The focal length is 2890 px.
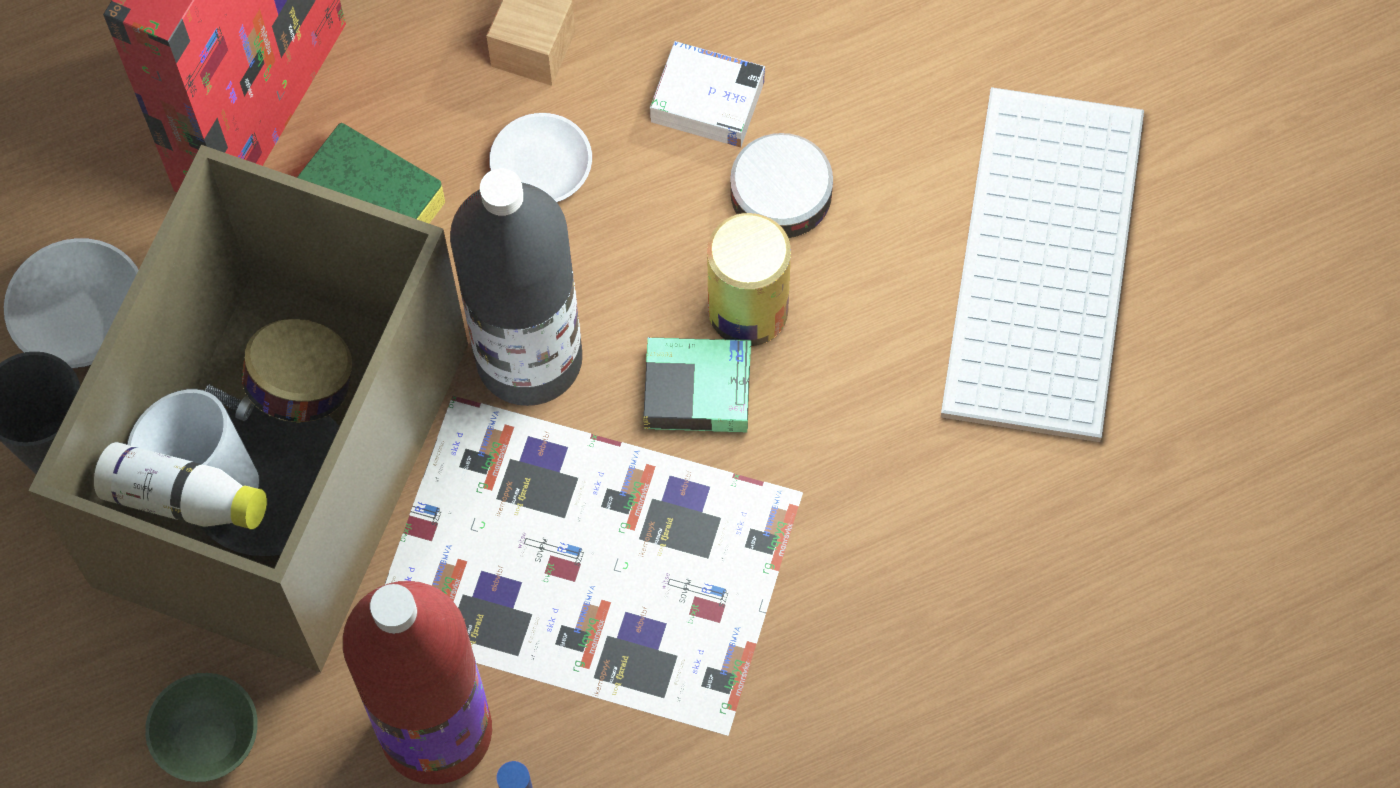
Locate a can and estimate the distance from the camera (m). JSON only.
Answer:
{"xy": [783, 182], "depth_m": 2.392}

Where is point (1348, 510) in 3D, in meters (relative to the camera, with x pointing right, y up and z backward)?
(0.519, -0.093, -2.315)

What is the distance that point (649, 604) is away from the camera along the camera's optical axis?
229.1cm

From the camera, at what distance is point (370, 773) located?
7.354 feet

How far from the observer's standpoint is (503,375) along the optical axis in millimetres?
2305

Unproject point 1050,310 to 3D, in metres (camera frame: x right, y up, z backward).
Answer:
(0.287, 0.068, -2.369)

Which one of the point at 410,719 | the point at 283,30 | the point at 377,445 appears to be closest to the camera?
the point at 410,719

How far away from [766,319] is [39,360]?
1.885 ft

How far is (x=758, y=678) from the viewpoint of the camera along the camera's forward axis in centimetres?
226.7

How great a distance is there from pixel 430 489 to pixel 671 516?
196 millimetres

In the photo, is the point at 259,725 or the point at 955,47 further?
the point at 955,47

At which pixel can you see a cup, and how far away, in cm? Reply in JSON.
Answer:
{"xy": [34, 403], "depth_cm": 231.7}

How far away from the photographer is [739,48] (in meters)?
2.48

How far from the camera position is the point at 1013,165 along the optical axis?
2.42 metres

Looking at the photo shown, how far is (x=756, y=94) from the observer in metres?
2.44

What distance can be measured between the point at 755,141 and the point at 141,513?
23.13 inches

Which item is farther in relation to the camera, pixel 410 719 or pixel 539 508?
pixel 539 508

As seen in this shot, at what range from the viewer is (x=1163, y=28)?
2.48 meters

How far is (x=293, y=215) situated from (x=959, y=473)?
0.57 metres
